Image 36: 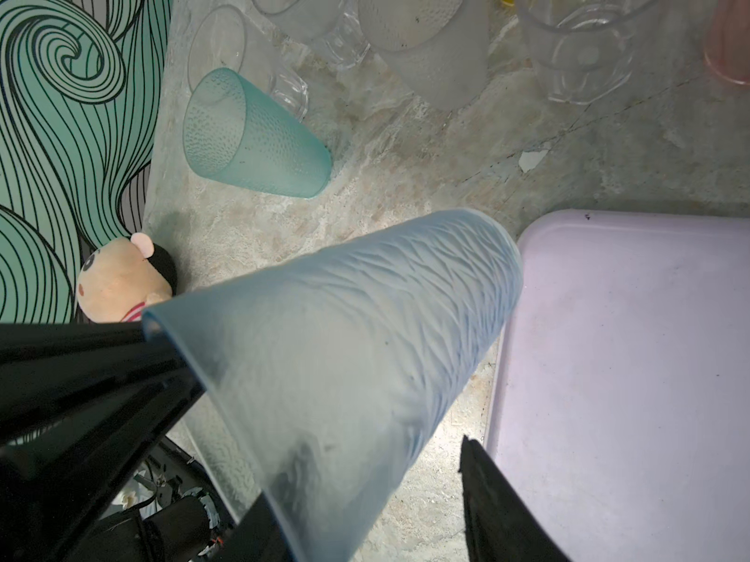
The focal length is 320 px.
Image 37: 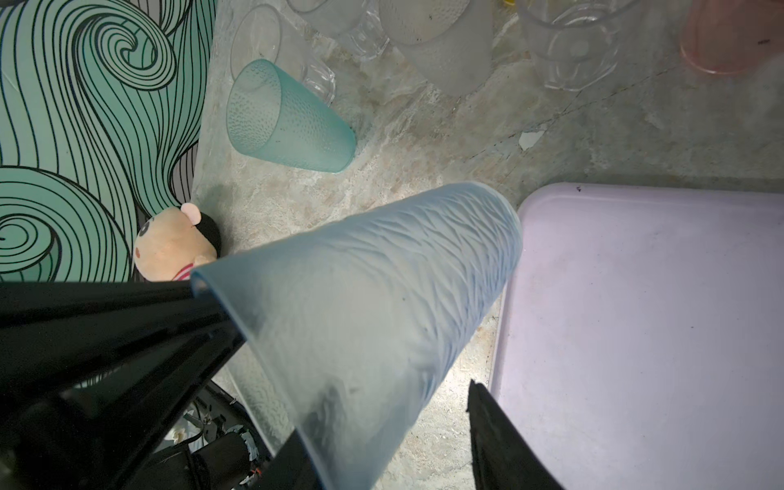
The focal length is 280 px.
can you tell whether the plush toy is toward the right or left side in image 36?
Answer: left
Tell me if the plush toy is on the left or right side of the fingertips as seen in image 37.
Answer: left
